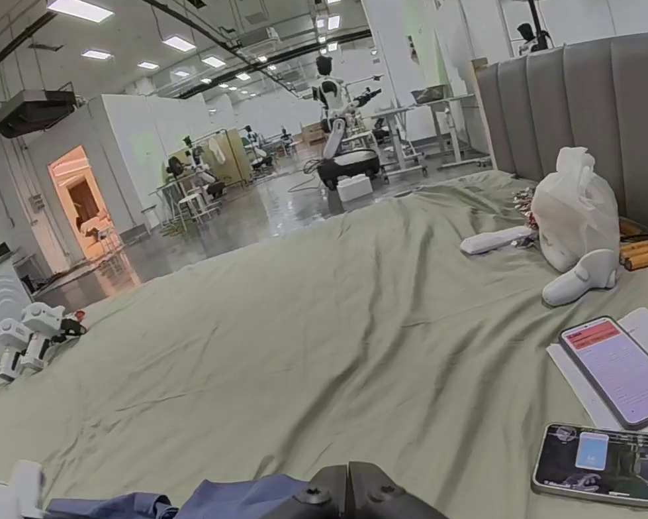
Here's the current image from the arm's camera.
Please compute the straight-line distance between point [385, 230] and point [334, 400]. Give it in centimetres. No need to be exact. 58 centimetres
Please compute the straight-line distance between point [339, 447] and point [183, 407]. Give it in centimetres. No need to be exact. 27 centimetres
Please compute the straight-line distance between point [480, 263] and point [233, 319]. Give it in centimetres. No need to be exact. 48 centimetres
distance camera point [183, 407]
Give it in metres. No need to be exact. 0.51 metres
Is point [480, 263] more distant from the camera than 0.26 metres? yes
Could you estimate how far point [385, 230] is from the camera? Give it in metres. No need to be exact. 0.93 metres
